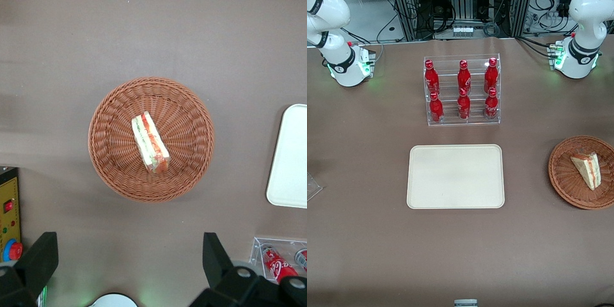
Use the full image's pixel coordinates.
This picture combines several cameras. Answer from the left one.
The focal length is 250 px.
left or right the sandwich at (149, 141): Right.
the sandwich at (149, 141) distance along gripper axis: 15.0 in.
